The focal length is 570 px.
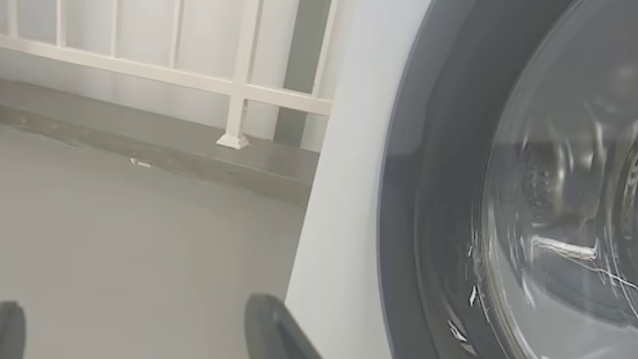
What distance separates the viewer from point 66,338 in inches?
32.20

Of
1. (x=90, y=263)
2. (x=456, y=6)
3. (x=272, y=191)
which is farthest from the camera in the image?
(x=272, y=191)

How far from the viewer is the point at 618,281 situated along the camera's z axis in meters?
0.597

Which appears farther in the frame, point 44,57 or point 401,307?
point 44,57

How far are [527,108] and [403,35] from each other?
0.119 metres

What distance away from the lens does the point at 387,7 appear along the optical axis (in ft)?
1.769

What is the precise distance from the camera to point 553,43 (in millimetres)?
529

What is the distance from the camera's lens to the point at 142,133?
62.81 inches

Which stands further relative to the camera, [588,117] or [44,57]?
[44,57]

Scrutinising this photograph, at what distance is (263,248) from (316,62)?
50.2cm

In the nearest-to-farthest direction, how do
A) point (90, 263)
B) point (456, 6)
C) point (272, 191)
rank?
point (456, 6) → point (90, 263) → point (272, 191)

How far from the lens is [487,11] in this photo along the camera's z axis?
1.660ft

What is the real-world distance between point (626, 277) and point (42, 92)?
1.681 m

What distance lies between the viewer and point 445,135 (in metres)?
0.543

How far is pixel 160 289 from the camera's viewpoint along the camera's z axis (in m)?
1.015

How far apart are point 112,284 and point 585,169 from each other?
0.746 metres

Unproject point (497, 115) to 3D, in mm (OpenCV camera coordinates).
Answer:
(142, -51, 549)

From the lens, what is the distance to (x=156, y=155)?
1.568m

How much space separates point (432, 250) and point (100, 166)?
46.73 inches

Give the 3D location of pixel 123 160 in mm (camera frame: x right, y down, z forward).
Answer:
(-554, -61, 1600)

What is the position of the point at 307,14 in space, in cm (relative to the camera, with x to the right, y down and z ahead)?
(-3.8, -38.8, 146.0)

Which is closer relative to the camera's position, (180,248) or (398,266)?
(398,266)

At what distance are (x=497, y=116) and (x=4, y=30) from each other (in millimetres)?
1668
